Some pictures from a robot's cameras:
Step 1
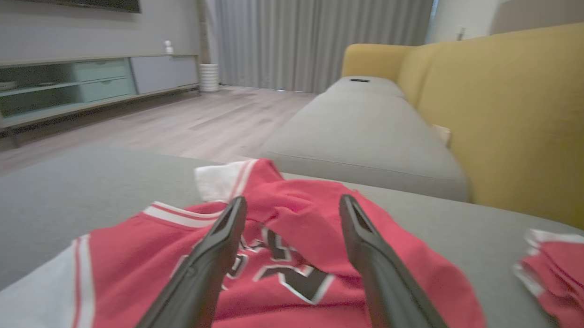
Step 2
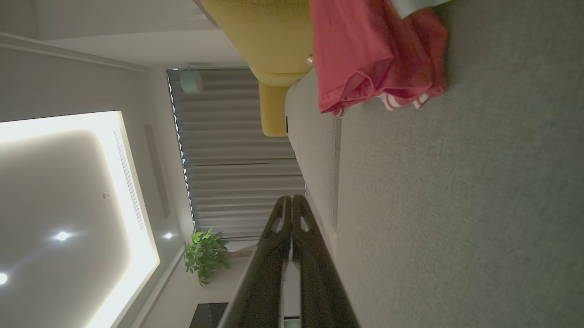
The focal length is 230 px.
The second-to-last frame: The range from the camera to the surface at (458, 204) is 38 centimeters.
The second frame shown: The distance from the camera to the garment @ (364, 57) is 17 centimeters.
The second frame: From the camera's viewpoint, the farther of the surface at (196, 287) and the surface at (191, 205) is the surface at (191, 205).
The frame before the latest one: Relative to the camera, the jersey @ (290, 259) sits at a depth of 21 centimeters.
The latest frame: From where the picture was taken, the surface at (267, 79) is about 191 centimeters away.
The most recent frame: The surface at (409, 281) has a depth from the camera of 19 centimeters.
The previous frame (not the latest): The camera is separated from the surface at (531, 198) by 44 centimeters.
